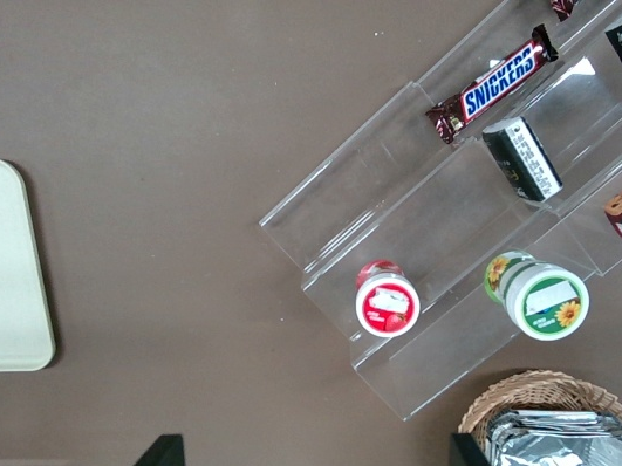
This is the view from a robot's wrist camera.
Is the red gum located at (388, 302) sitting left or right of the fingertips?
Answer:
Easy: right.
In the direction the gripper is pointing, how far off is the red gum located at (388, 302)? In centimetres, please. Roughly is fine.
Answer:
About 24 centimetres.
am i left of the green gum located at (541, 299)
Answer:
Yes.
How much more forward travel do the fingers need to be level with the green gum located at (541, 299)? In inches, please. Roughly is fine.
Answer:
The green gum located at (541, 299): 7 inches.
